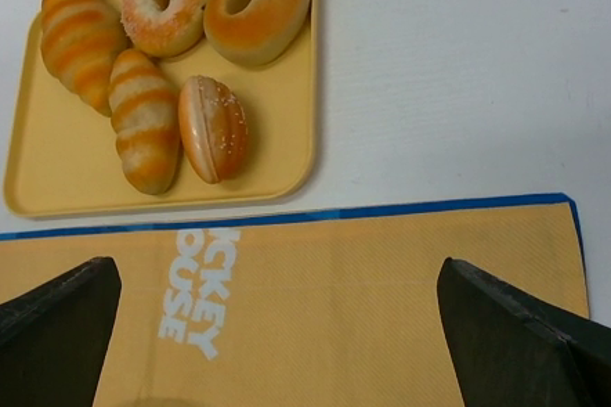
How far do the arm's fingertips sit from the bread at (83, 36), in m?
Answer:
Approx. 0.384 metres
How far do the arm's fingertips sit from the small roll at (210, 108), in m?
Answer:
Approx. 0.249 metres
How far do the arm's fingertips sit from the yellow tray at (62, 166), in m?
Answer:
Approx. 0.395 metres
